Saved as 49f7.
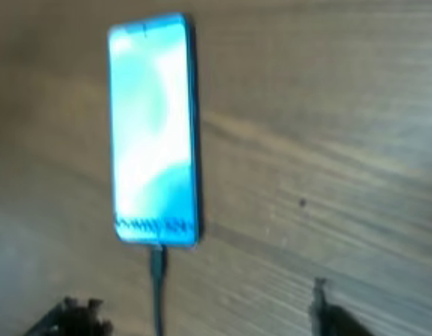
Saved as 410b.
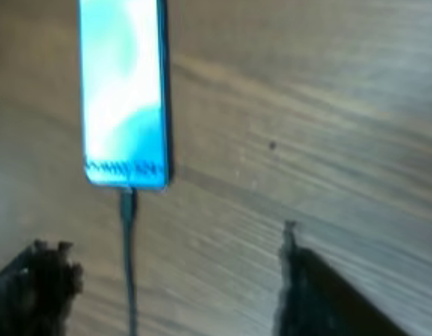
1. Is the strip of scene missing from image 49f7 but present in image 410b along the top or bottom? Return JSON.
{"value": "bottom"}
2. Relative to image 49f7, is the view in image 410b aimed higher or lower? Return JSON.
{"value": "lower"}
